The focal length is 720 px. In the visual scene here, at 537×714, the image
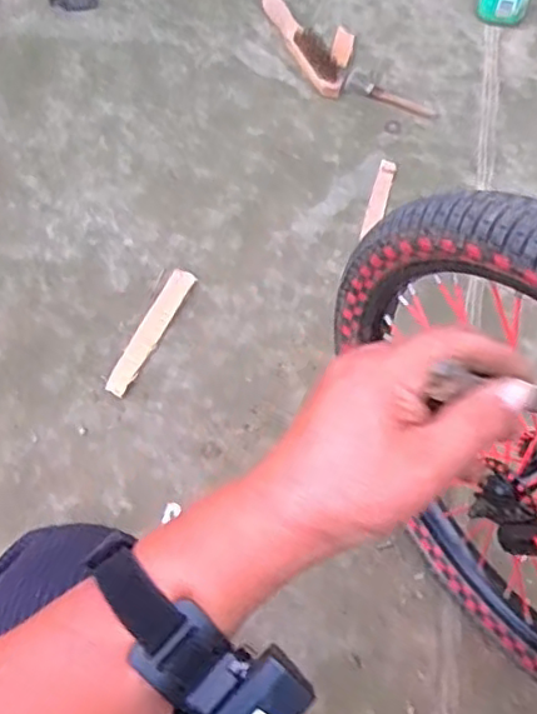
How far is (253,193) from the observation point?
1.059 m

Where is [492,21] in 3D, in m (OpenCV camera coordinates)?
(0.344, -0.520, 1.169)

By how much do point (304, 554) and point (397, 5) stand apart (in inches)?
44.56

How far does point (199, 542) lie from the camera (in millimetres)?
321

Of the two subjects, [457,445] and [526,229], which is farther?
[526,229]

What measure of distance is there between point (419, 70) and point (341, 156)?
213 millimetres

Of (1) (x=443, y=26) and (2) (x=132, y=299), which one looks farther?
(1) (x=443, y=26)

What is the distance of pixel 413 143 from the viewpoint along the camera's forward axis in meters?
1.091

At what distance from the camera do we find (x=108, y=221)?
1036 mm

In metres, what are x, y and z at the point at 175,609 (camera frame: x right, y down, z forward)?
(-0.040, 0.107, 0.303)

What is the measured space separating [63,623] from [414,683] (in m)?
0.591

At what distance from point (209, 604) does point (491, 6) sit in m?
1.128

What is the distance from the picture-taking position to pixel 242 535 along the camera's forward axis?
1.039ft

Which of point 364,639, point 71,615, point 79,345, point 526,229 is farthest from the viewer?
point 79,345

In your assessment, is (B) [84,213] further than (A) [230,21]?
No

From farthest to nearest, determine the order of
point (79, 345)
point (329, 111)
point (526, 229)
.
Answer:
point (329, 111) → point (79, 345) → point (526, 229)

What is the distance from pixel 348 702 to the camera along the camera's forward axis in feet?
2.527

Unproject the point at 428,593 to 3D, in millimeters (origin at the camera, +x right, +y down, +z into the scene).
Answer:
(177, 264, 822)

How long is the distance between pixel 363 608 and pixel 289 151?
2.122ft

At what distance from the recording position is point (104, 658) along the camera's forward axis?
294mm

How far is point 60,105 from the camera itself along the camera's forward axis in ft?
3.682

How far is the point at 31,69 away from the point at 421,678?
1038mm

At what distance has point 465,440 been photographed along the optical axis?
0.321 meters
